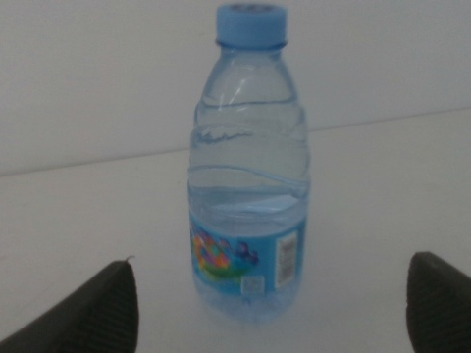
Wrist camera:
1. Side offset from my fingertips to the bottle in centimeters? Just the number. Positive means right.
-0.9
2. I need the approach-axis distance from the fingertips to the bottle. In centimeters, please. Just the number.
9.6
